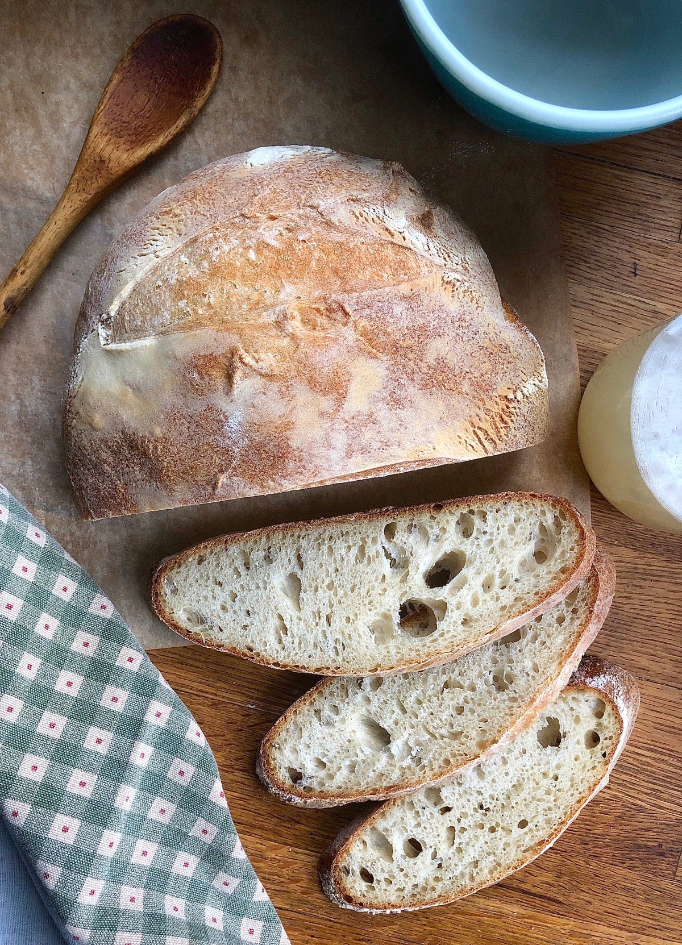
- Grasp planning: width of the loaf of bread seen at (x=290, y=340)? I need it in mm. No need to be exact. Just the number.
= 186
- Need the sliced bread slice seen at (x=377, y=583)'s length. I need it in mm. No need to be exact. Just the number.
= 209
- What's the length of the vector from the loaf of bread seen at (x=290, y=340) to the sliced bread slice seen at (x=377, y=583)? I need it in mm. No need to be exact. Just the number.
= 133
